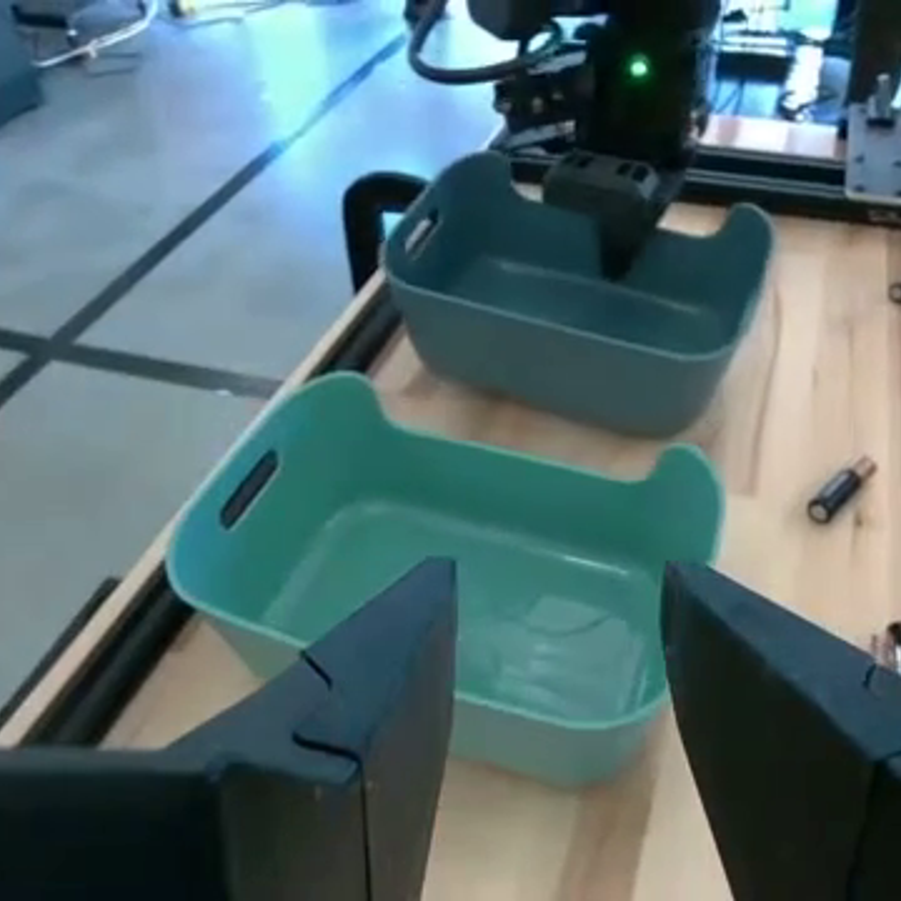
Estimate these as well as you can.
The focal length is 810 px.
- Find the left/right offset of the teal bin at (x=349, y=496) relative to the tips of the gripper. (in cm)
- 8.7 cm to the left or so.
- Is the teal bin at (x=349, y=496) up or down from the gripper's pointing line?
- It's down.
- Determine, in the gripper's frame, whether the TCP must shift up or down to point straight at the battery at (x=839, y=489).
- Move the gripper down.
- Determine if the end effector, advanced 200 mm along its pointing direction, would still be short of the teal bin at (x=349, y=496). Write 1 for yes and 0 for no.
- 1
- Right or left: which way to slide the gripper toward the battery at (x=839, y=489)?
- Hmm, right.
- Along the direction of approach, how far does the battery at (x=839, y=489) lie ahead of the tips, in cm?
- Looks like 29.1 cm.
